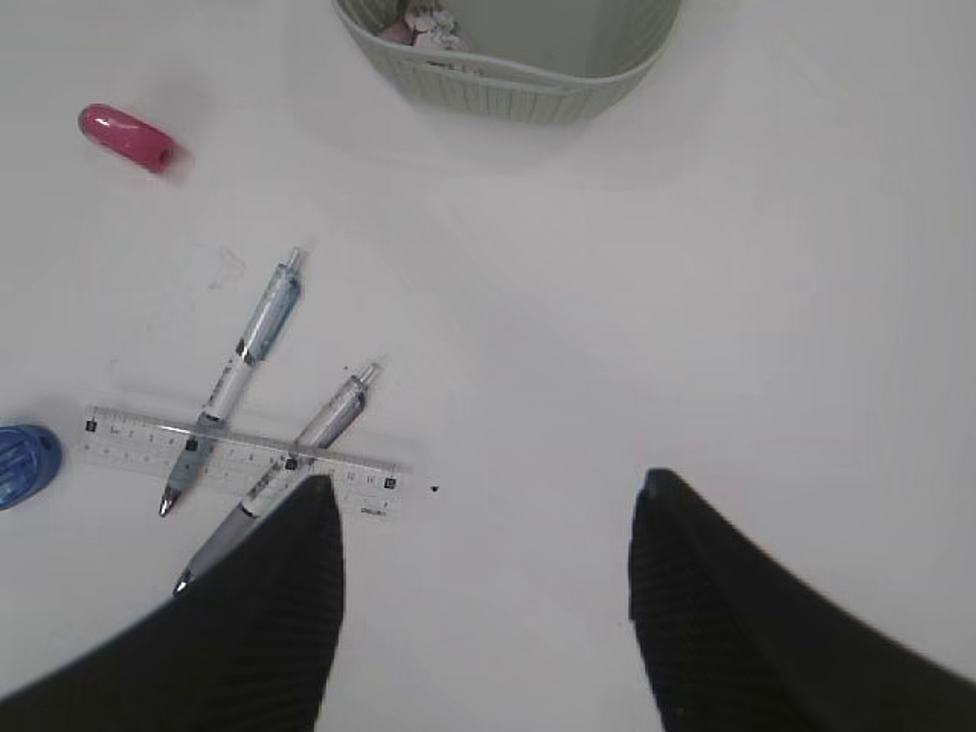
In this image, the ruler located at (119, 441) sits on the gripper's left.
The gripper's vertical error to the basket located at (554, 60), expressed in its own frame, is 4.2 centimetres up.
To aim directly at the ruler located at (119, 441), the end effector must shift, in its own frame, down.
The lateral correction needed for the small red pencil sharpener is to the left.
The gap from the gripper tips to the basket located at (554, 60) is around 32.8 centimetres.
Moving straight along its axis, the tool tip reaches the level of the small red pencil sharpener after 27.7 centimetres.
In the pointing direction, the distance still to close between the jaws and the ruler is 22.5 centimetres.
